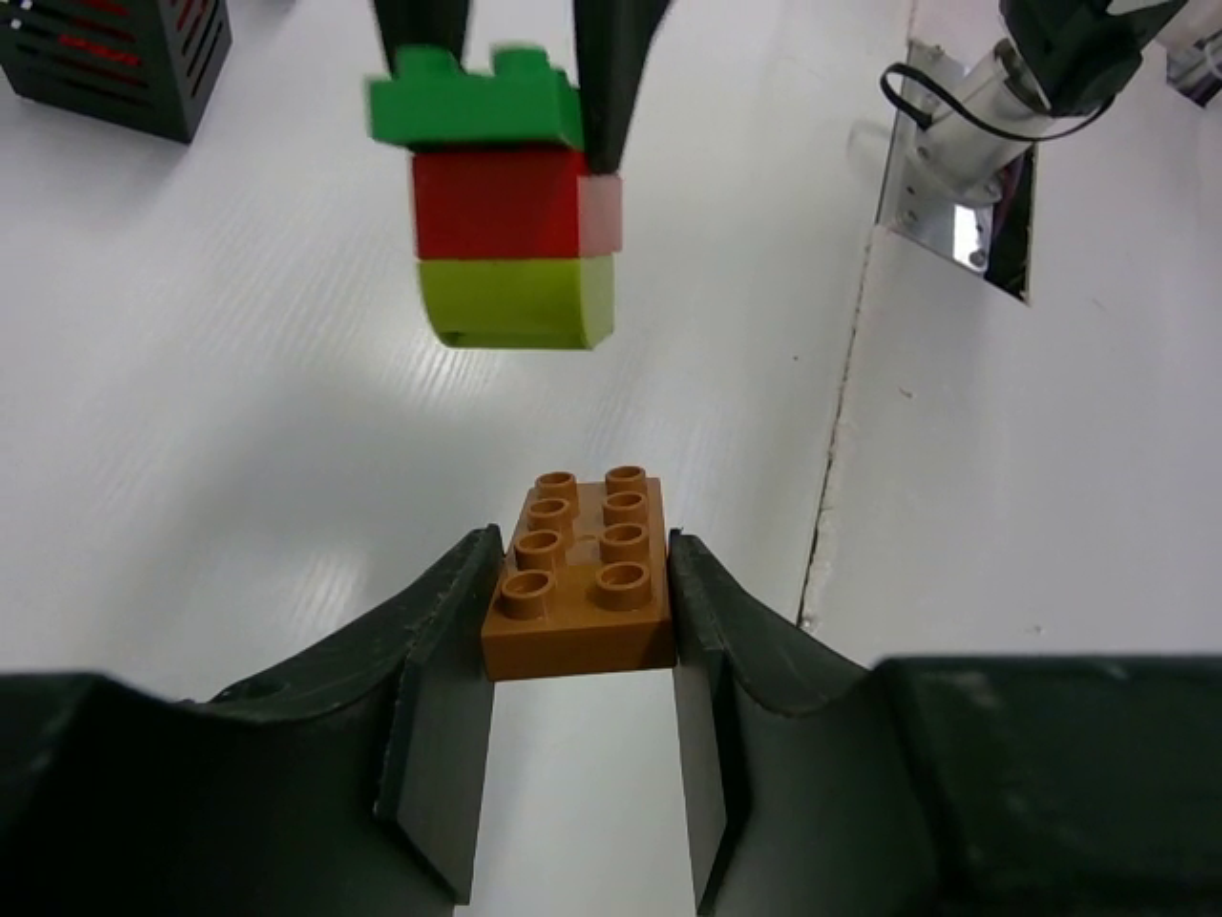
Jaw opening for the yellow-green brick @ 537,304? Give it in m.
The true width of the yellow-green brick @ 537,304 is 0.017 metres.
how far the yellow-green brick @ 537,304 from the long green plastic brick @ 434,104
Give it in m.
The actual distance between the yellow-green brick @ 537,304 and the long green plastic brick @ 434,104 is close to 0.038 metres.
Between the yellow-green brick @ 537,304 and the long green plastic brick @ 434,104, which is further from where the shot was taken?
From the camera's viewpoint, the farther of the long green plastic brick @ 434,104 and the yellow-green brick @ 537,304 is the yellow-green brick.
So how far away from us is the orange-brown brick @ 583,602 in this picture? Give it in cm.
The orange-brown brick @ 583,602 is at a depth of 12.5 centimetres.
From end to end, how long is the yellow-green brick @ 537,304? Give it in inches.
Tip to tip, the yellow-green brick @ 537,304 measures about 1.5 inches.
